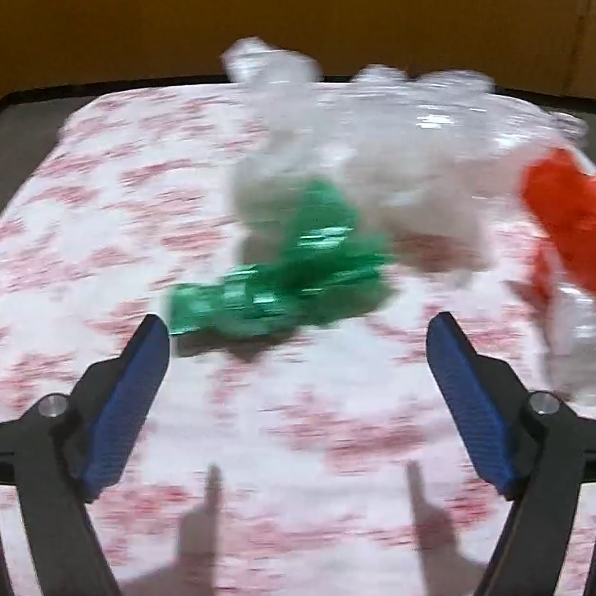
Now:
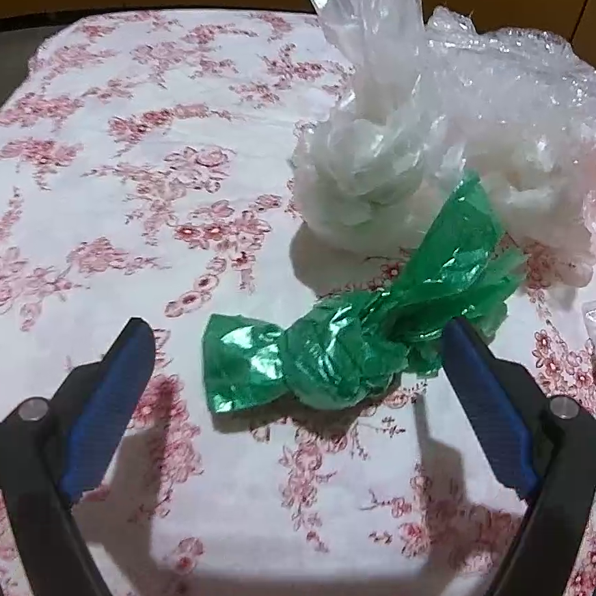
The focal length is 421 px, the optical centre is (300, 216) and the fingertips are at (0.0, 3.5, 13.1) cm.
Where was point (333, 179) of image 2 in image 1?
[246, 194]
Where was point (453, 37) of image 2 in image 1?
[365, 89]
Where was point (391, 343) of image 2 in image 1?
[286, 296]
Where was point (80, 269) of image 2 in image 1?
[95, 265]
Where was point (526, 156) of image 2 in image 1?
[401, 168]
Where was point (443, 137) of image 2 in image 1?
[328, 161]
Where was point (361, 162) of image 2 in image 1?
[260, 180]
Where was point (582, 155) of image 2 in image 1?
[464, 162]
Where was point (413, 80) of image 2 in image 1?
[300, 126]
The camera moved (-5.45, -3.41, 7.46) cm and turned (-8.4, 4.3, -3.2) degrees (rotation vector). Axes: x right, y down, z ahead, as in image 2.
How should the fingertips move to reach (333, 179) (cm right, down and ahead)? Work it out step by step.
Same point in image 1: (246, 194)
Lens distortion: small
Without the rotation = (246, 194) rotated by (8.4, -4.3, 3.2) degrees = (215, 126)
Parallax in x = 215 - 333 = -118 px
Pixels from centre = 215 - 300 = -85 px
Depth = (focal length * move right - pixels from centre * move ahead) / parallax = (421 * (-5.45) - (-85) * 7.46) / (-118) = (-2294.45 - (-634.1)) / (-118) = -1660.35 / (-118) = 14.1 cm
Right of the camera = (x - centre x) * depth / focal length = (333 - 300) * 14.1 / 421 = 1.1 cm
Down from the camera = (y - centre y) * depth / focal length = (179 - 216) * 14.1 / 421 = -1.2 cm
From the fingertips = (right, down, depth) - fingertips = (1.1, -1.2, 14.1) - (0.0, 3.5, 13.1) = (1.1, -4.7, 1.0) cm
Would closing now pinch that exact spot? no
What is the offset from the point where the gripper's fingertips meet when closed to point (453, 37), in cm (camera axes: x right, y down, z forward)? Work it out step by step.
Same point in image 1: (365, 89)
Lens distortion: too large to triangulate
Depth ~ 22.7 cm
Right of the camera ~ 9.3 cm
Down from the camera ~ -10.9 cm
From the fingertips = (right, down, depth) - fingertips = (9.3, -10.9, 22.7) - (0.0, 3.5, 13.1) = (9.3, -14.4, 9.6) cm
Would closing now pinch that exact spot? no
